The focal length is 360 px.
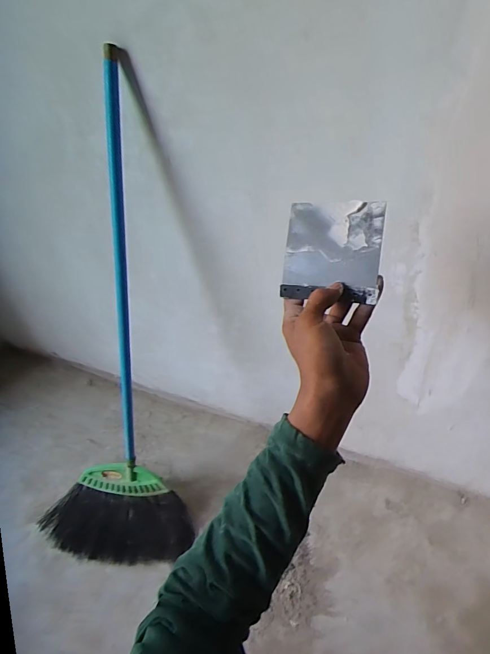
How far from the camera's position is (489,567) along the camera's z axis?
0.673 meters

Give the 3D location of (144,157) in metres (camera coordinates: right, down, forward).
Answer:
(-0.166, -0.281, 0.597)

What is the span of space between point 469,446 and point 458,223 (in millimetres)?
462

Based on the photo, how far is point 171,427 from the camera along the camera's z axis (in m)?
0.979

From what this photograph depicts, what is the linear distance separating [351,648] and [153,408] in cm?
67.3

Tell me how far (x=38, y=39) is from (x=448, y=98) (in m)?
0.658

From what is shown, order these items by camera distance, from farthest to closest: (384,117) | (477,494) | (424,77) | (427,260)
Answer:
(477,494)
(427,260)
(384,117)
(424,77)

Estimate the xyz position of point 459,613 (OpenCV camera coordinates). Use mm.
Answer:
(372, 497, 626)

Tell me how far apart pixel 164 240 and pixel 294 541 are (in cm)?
57.0

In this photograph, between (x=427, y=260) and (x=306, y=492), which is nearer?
(x=306, y=492)

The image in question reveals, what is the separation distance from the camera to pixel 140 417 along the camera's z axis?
98.2 cm

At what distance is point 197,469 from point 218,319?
37.6 centimetres

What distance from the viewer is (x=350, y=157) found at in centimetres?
46.8

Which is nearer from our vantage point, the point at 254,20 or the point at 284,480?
the point at 284,480

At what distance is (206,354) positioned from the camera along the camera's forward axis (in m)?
1.092

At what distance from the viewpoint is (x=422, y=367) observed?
617 millimetres

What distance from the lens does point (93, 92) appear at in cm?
69.2

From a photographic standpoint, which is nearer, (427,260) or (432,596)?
(427,260)

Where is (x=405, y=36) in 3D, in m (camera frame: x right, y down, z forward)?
(0.166, -0.300, 0.372)

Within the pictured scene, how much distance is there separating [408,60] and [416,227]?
0.614 ft

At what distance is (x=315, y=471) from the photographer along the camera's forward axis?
12.92 inches

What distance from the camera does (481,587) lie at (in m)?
0.651

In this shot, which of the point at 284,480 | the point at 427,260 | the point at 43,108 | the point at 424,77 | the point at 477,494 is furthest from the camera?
the point at 477,494
